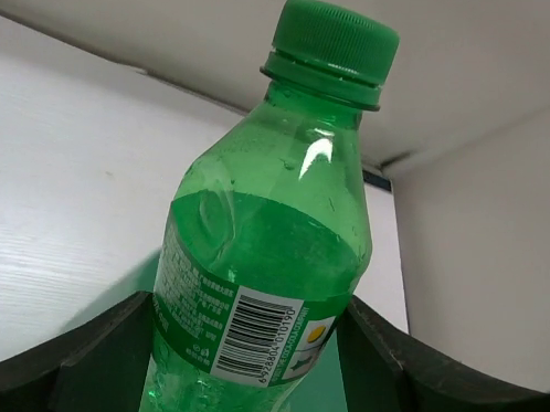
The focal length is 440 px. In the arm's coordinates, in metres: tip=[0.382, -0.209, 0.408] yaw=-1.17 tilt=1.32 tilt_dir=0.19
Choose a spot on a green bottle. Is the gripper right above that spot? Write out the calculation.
Green bottle: pixel (268, 272)
Going straight down, the gripper lands at: (244, 302)
Offset right in the image ≈ -0.025 m, ignoring height (the point only appears right of the landing spot because of the viewpoint)
Offset up in the image ≈ -0.006 m, ignoring height (the point only appears above the landing spot because of the viewpoint)
Image right, in the arm's axes = (cos(yaw), sin(yaw)) = (cos(-1.17), sin(-1.17)) = (0.390, -0.921)
Image up, in the arm's axes = (-sin(yaw), cos(yaw)) = (0.921, 0.390)
Move = offset right × image right + offset up × image up = -0.025 × (0.390, -0.921) + (-0.006) × (0.921, 0.390) = (-0.015, 0.021) m
New position = tip + move = (0.382, -0.209) + (-0.015, 0.021) = (0.367, -0.188) m
Length of the move = √((-0.015)² + 0.021²) = 0.026 m
Lined up (within 0.02 m)? 0.026 ≥ 0.02, so no
